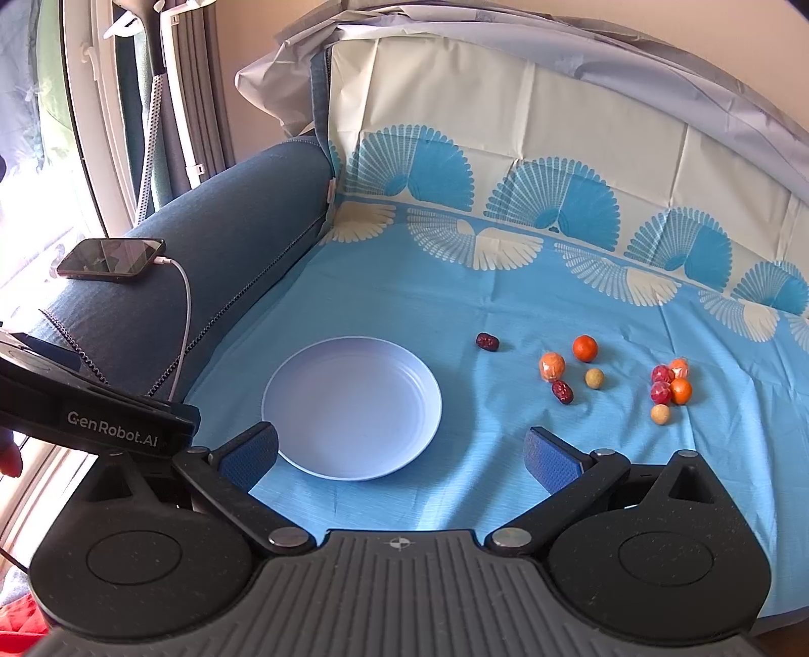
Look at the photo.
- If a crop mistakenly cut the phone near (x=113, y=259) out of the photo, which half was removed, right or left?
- left
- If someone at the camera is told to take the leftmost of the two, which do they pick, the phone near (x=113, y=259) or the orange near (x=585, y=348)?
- the phone
